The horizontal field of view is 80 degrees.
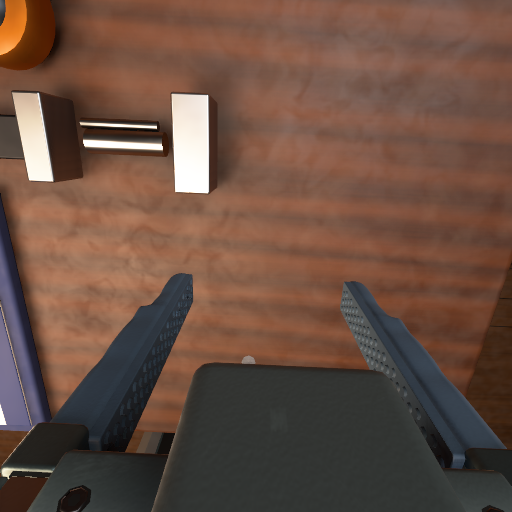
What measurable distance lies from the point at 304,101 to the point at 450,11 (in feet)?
0.570

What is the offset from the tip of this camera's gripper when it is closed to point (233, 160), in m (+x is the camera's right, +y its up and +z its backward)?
(-0.034, 0.138, -0.212)

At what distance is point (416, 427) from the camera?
0.039 m

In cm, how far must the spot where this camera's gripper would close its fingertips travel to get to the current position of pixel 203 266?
27.1

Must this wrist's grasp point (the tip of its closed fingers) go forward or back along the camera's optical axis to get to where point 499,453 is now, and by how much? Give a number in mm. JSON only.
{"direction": "back", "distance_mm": 98}

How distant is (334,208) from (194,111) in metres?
0.205

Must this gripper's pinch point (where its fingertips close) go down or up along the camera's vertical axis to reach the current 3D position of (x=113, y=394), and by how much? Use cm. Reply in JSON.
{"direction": "down", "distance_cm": 1.8}

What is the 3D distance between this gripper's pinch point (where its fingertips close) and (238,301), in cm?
28.2

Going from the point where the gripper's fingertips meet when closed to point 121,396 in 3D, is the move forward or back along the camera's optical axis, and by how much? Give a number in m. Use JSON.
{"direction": "back", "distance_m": 0.085}

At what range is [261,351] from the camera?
47.1 centimetres

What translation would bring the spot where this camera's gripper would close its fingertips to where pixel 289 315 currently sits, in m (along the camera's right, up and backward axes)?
(0.043, -0.068, -0.282)

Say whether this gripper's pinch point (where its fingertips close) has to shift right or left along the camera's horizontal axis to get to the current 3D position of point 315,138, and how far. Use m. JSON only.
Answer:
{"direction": "right", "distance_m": 0.066}

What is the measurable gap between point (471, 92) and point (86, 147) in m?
0.447

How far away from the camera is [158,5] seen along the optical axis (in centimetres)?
32.9

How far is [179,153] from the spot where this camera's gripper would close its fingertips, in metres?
0.217

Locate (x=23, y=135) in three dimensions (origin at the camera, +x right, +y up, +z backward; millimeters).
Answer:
(-242, 125, -318)

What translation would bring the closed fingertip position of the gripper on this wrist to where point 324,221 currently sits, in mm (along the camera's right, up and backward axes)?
(84, 65, -235)

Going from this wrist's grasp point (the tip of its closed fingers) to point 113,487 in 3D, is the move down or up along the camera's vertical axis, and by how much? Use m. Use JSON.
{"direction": "down", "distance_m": 0.019}

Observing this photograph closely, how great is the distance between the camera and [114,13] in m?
0.332

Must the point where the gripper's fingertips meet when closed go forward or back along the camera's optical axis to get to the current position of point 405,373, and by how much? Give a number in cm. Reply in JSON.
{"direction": "back", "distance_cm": 7.1}
